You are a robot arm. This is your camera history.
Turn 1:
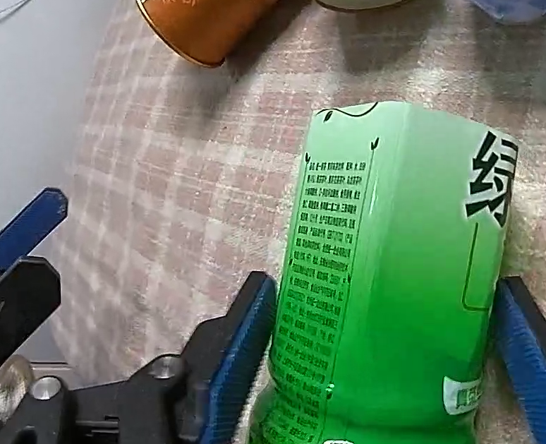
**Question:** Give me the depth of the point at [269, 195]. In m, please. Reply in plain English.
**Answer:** The camera depth at the point at [269, 195] is 0.196 m.

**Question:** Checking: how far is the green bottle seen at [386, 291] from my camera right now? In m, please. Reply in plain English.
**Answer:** The range from the camera to the green bottle seen at [386, 291] is 0.086 m.

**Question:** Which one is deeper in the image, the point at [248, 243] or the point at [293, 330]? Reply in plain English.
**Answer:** Between the point at [293, 330] and the point at [248, 243], the one lying at greater depth is the point at [248, 243].

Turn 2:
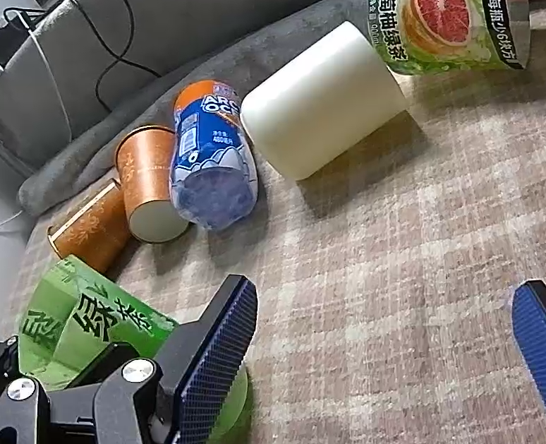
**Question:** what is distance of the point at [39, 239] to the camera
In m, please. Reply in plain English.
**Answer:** The camera depth at the point at [39, 239] is 0.572 m.

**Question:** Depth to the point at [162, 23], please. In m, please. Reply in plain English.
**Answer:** The camera depth at the point at [162, 23] is 0.407 m.

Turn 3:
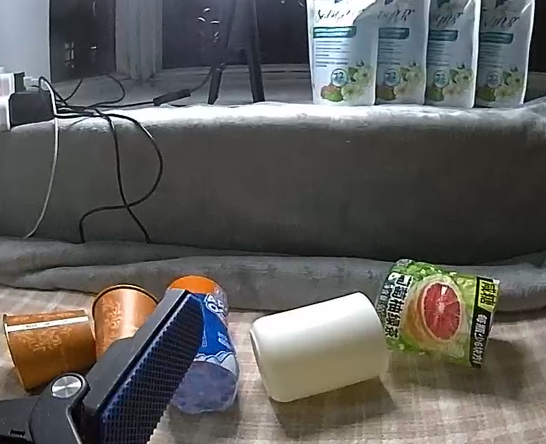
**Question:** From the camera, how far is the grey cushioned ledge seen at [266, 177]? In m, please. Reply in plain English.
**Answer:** Along the camera's viewing axis, the grey cushioned ledge seen at [266, 177] is 0.450 m out.

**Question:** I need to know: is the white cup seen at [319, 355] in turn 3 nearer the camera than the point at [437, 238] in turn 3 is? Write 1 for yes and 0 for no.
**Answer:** 1

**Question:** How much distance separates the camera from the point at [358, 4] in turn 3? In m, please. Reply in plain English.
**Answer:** By my estimate, the point at [358, 4] in turn 3 is 0.469 m from the camera.

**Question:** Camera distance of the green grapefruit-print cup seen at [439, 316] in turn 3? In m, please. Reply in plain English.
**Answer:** From where the picture was taken, the green grapefruit-print cup seen at [439, 316] in turn 3 is about 0.316 m away.

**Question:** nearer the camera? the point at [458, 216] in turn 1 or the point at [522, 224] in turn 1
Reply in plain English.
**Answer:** Of the point at [458, 216] in turn 1 and the point at [522, 224] in turn 1, the shallower in depth is the point at [458, 216] in turn 1.

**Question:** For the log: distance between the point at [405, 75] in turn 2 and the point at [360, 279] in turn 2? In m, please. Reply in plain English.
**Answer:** The vector from the point at [405, 75] in turn 2 to the point at [360, 279] in turn 2 has a length of 0.166 m.

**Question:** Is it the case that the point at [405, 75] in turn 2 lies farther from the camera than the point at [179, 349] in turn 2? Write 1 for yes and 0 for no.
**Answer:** 1

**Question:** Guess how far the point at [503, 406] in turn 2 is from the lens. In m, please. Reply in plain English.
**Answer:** The depth of the point at [503, 406] in turn 2 is 0.154 m.

